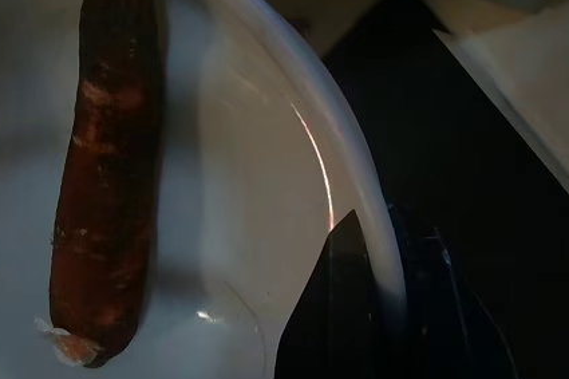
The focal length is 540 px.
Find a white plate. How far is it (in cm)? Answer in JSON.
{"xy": [251, 121], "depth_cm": 11.7}
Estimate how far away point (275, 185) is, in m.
0.119
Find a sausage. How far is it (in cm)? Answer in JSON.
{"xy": [111, 154], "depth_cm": 12.8}
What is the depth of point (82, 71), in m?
0.117
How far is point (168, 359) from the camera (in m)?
0.153
